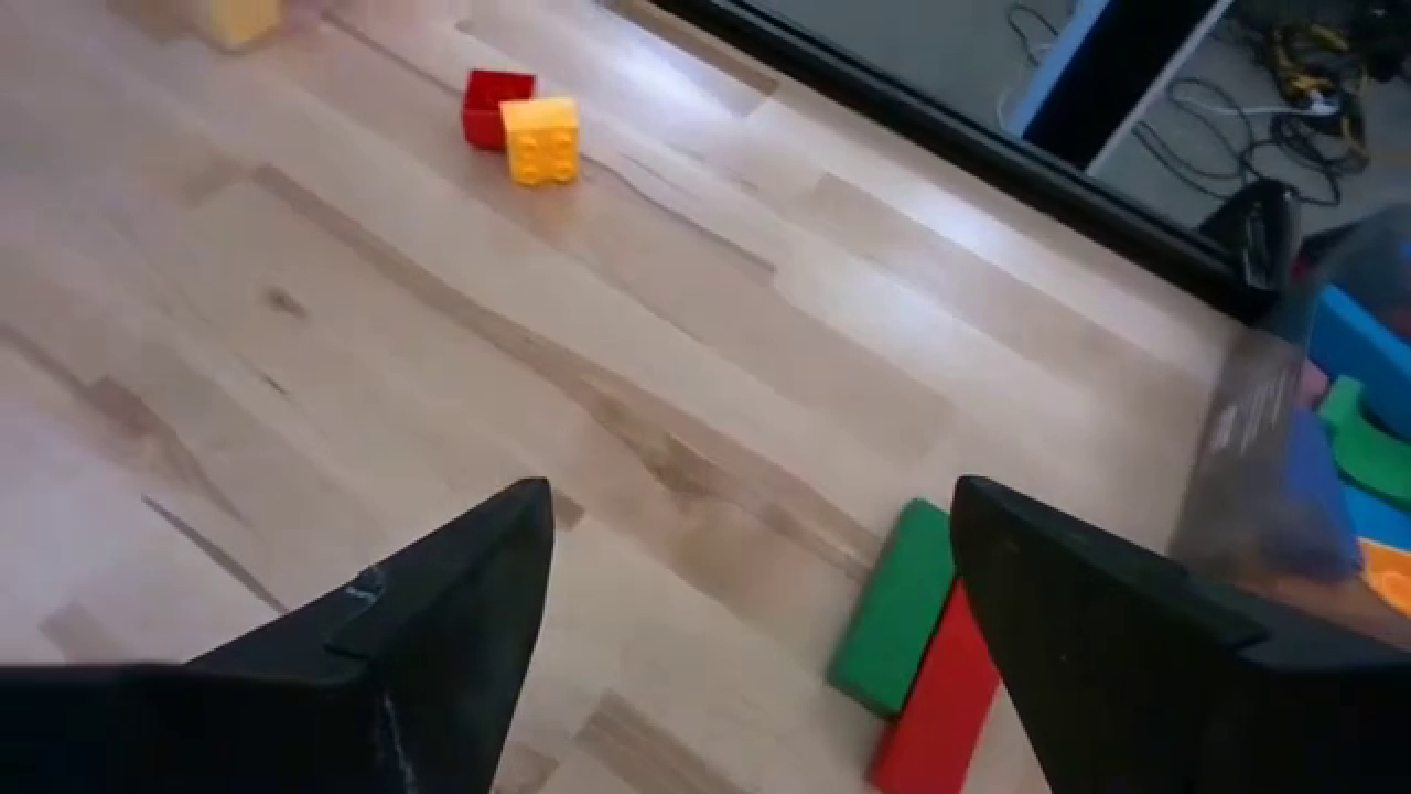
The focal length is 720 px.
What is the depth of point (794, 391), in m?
0.302
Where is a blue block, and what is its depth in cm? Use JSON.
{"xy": [1359, 351], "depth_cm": 30.4}
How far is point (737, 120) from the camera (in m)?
0.384
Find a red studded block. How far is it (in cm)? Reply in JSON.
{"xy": [929, 746], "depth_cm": 22.4}
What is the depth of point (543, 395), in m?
0.285
